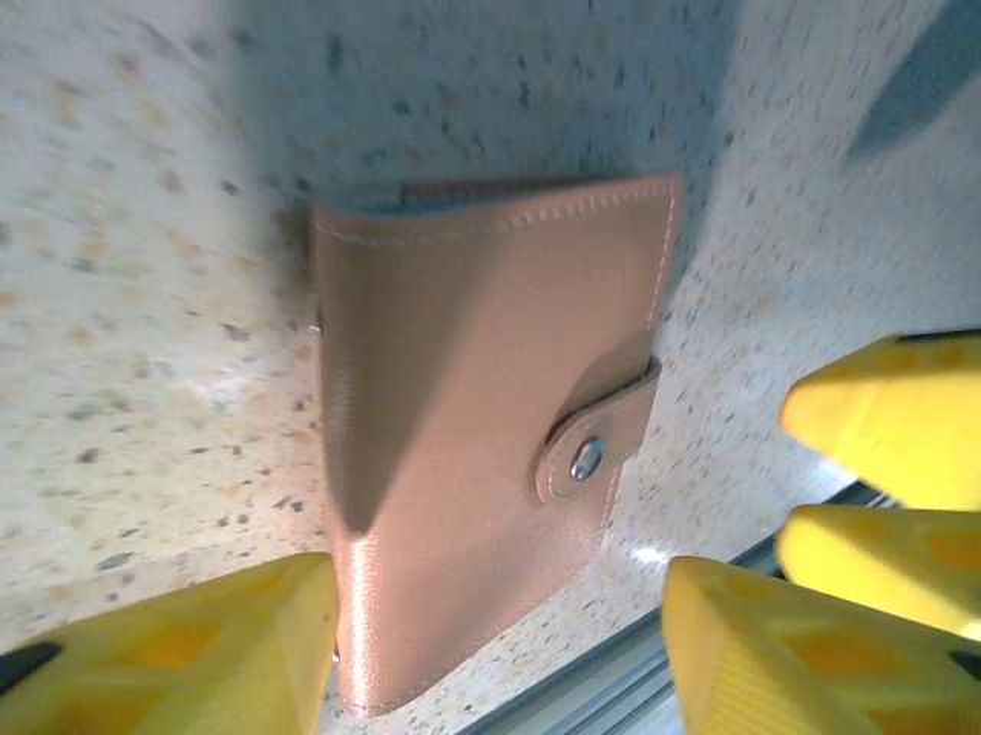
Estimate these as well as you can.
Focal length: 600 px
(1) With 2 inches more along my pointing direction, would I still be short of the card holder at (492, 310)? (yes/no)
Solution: No
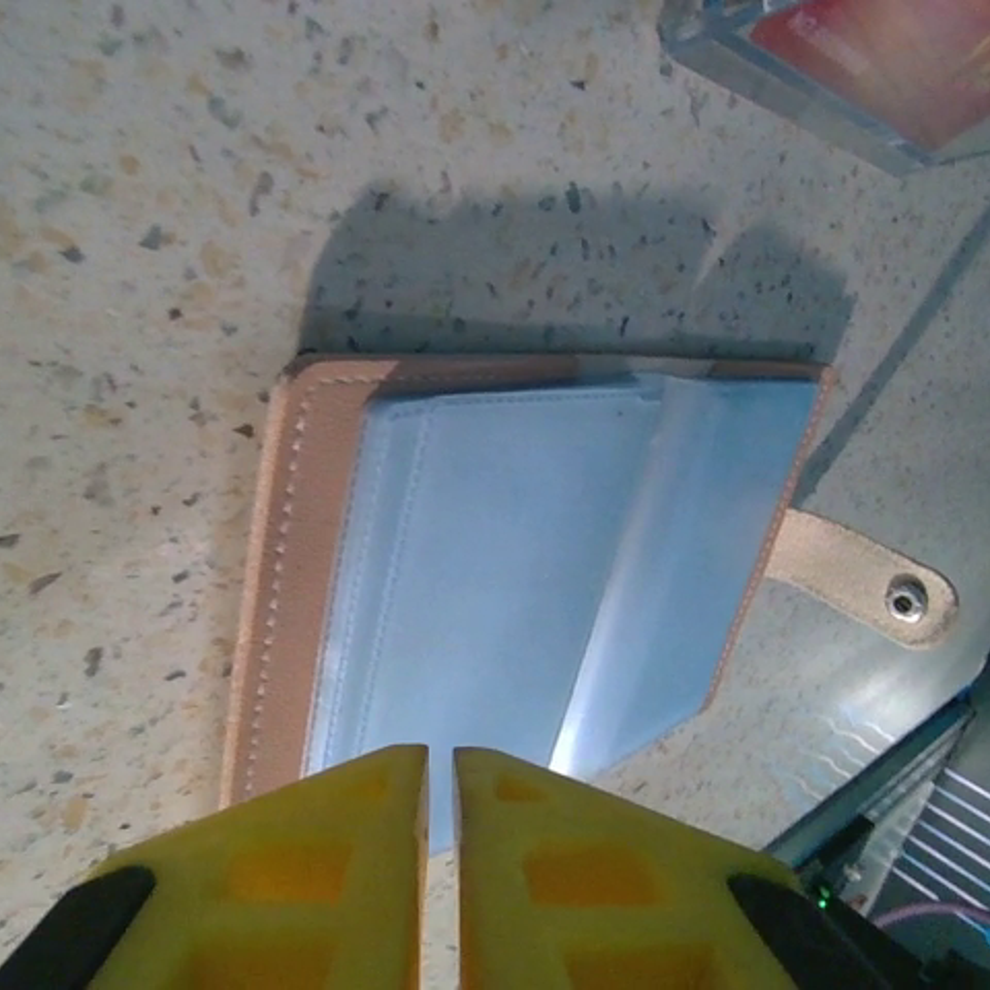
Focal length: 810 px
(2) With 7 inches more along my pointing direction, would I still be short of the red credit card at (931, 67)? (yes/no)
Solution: No
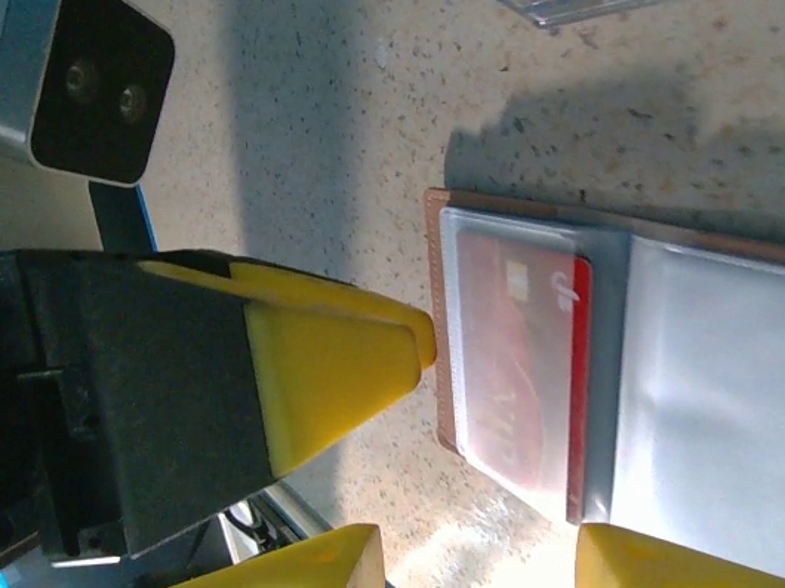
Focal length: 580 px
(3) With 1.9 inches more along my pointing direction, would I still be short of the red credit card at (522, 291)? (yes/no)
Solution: Yes
